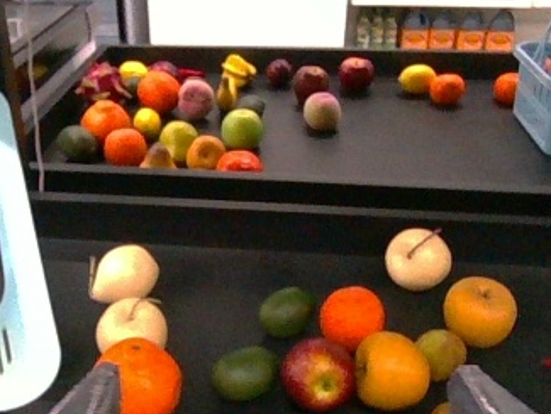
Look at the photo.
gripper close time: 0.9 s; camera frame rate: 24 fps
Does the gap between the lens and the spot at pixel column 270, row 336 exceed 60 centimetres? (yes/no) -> yes
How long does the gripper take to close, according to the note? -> 0.9 s
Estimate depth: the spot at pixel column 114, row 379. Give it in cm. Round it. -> approx. 10 centimetres
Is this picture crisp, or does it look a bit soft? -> It looks a bit soft and grainy, with little fine detail.
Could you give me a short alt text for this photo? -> Assorted fruit spread across black display shelves, with light blue baskets at the edges.
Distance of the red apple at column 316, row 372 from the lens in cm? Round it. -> approx. 70 centimetres
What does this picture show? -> It shows apples, oranges, pears and other fruit on two black display surfaces, with light blue baskets at the sides and bottles in the background.
